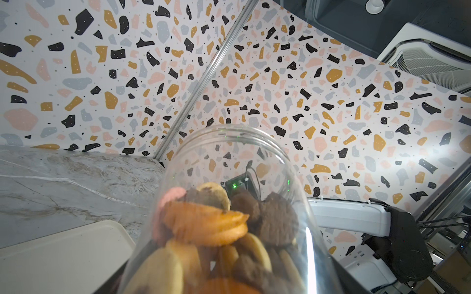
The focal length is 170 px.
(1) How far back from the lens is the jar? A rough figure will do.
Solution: ~6 centimetres
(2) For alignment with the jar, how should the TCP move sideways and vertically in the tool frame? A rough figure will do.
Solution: left: 0 centimetres and up: 4 centimetres
